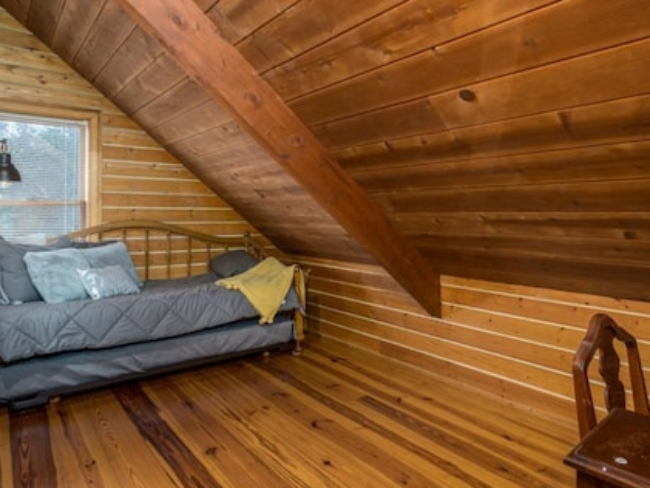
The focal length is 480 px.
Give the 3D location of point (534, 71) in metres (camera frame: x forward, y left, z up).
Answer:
(1.36, -0.64, 0.52)

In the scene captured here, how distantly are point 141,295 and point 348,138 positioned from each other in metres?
1.80

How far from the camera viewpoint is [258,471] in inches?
85.5

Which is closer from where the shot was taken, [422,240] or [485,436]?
[485,436]

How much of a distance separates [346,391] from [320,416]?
0.38 m

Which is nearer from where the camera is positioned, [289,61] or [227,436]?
[289,61]

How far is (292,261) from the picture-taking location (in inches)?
178

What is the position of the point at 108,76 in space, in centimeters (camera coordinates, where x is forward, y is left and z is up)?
(351, 148, 117)

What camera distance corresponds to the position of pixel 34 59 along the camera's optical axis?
146 inches

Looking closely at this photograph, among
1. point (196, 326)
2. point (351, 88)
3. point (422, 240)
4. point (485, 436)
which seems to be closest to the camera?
point (351, 88)

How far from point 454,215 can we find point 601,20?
1.29 metres

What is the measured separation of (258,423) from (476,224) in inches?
60.2

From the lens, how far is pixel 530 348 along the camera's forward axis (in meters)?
2.52

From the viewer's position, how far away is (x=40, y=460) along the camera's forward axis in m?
2.37

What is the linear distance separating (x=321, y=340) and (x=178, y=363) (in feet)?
4.17

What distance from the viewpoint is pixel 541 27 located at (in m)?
1.23

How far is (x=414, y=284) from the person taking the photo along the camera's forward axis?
2958 mm

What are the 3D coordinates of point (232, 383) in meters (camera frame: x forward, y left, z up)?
(3.24, 0.57, -0.89)

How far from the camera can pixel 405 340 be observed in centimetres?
339

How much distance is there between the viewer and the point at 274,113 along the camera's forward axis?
2296mm

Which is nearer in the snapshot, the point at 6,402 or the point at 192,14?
the point at 192,14

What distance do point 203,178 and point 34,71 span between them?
1.36 m

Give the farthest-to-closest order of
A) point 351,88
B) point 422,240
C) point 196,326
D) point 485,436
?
point 196,326 → point 422,240 → point 485,436 → point 351,88
